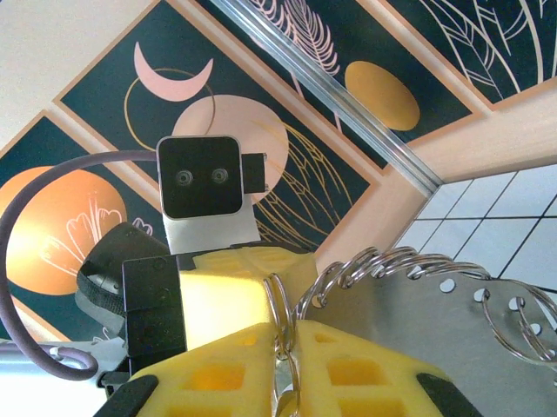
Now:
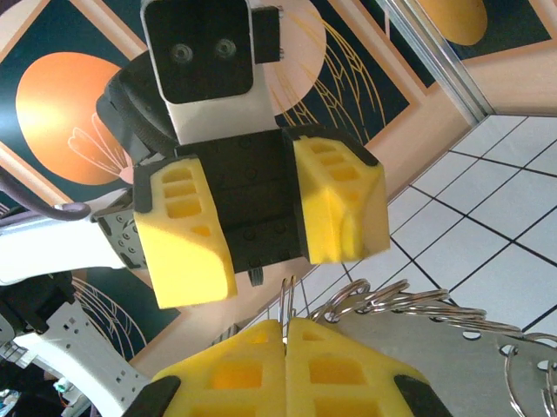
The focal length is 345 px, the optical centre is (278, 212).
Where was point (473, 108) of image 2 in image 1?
[426, 181]
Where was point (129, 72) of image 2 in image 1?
moved
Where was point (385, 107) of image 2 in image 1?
[350, 189]
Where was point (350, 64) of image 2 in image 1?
[311, 155]
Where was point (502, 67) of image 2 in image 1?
[440, 143]
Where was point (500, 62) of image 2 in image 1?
[438, 139]
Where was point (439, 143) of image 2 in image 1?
[403, 216]
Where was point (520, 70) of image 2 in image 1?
[455, 143]
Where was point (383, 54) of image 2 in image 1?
[339, 145]
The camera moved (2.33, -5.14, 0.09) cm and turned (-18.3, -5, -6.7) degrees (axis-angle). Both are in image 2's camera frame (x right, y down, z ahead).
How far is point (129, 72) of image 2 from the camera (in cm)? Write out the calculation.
In image 1: it moved, so can't triangulate
Depth by eye ≈ 20.5 cm
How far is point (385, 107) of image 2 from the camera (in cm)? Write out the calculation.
In image 1: (350, 189)
Lens distortion: small
Without the rotation = (350, 189) rotated by (18.3, 5, 6.7) degrees = (398, 82)
Disparity in y = 82 - 107 = -25 px
Pixels from centre = 82 - 212 = -130 px
Depth = (focal length × move down - pixels from centre × move ahead) / disparity = (345 × (-5.14) - (-130) × 0.09) / (-25) = (-1773.3 - (-11.7)) / (-25) = -1761.6 / (-25) = 70.5 cm
